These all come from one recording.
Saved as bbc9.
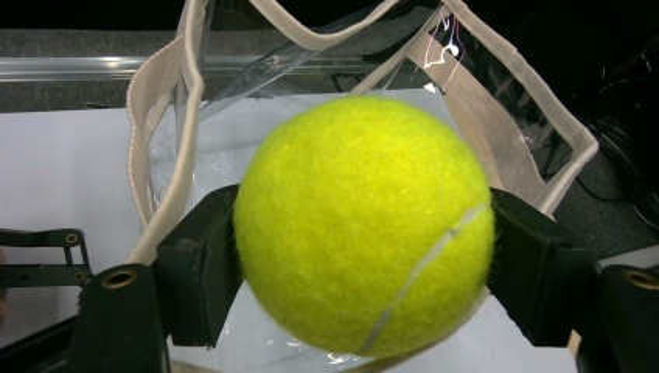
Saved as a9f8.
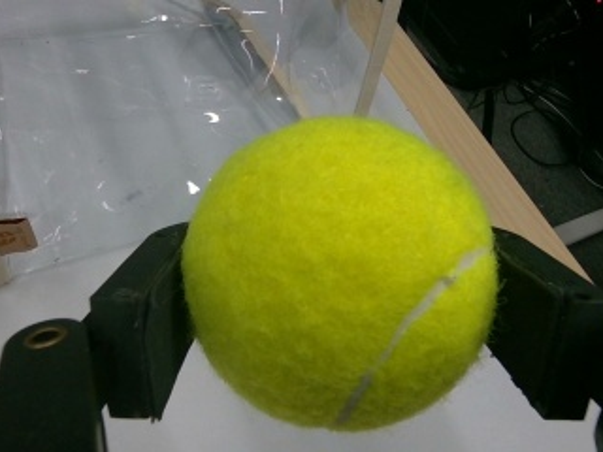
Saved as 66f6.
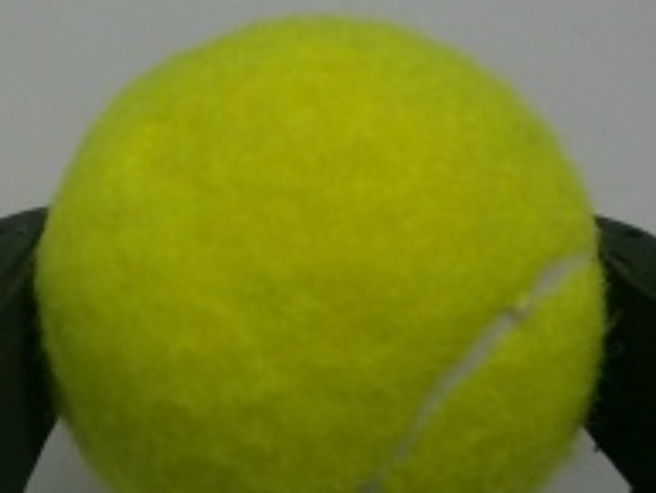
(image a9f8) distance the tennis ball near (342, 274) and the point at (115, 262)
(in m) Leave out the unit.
0.227
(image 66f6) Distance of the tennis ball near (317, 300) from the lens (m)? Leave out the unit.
0.068
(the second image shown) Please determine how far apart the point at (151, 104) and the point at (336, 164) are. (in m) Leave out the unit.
0.296
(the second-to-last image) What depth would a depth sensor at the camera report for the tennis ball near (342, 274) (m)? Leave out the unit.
0.066
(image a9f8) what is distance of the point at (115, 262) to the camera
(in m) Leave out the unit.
0.256
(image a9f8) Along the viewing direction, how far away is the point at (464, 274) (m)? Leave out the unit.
0.069
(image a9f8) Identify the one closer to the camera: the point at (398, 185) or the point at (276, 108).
point at (398, 185)
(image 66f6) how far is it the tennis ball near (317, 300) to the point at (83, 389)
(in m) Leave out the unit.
0.026
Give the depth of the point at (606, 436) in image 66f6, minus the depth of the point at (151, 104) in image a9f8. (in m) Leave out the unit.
-0.233
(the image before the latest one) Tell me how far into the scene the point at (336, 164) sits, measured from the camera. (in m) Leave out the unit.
0.074
